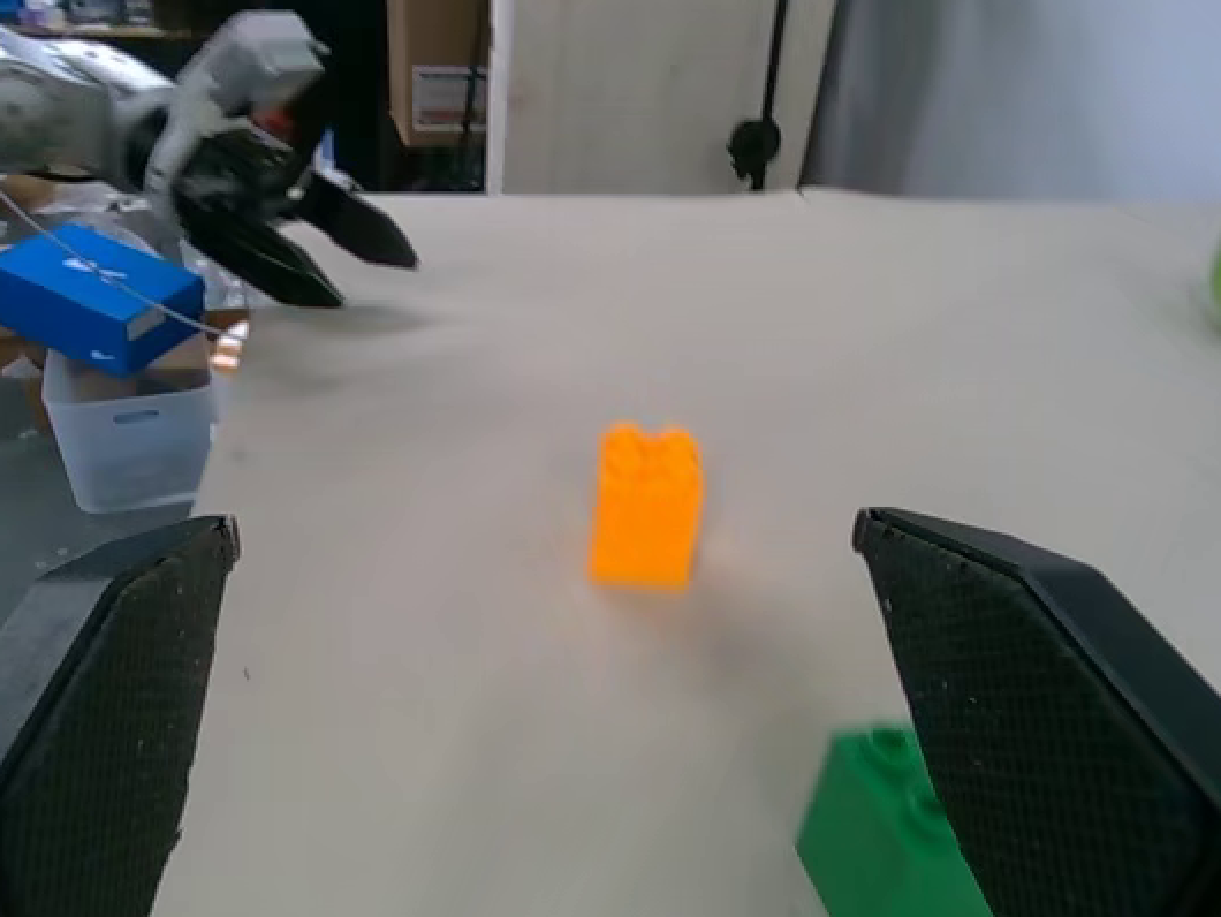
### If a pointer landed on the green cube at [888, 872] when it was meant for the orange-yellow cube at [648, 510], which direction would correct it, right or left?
Left.

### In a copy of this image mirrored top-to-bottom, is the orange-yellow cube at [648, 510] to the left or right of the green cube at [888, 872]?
Left.

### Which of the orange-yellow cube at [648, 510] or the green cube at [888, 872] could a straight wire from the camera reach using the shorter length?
The green cube.

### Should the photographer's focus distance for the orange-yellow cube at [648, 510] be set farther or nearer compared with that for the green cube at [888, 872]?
Farther.

